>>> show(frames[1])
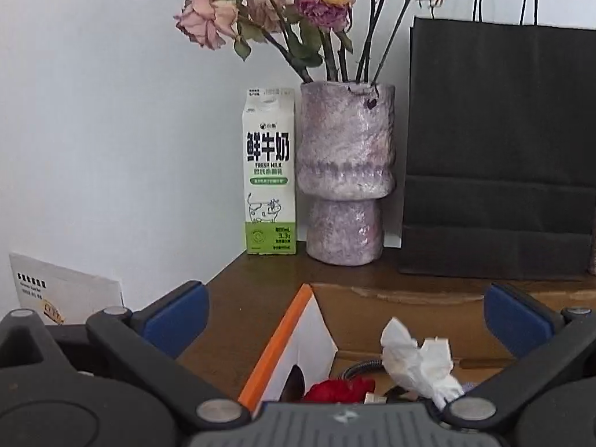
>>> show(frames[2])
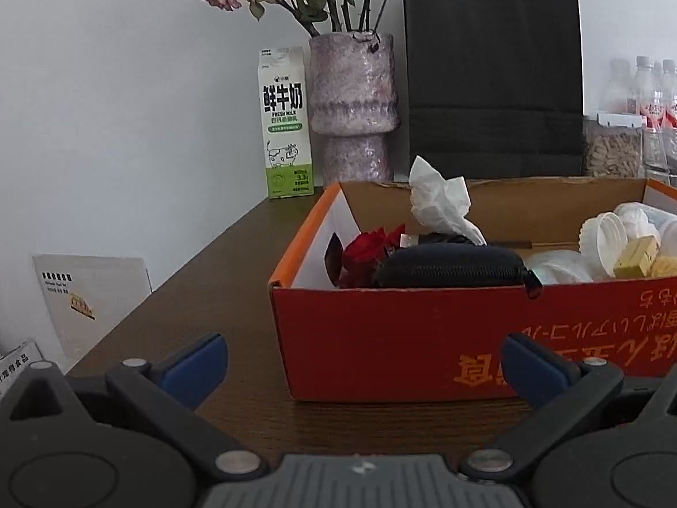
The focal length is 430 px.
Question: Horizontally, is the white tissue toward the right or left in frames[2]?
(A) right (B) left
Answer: A

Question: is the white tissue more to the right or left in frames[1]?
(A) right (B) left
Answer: A

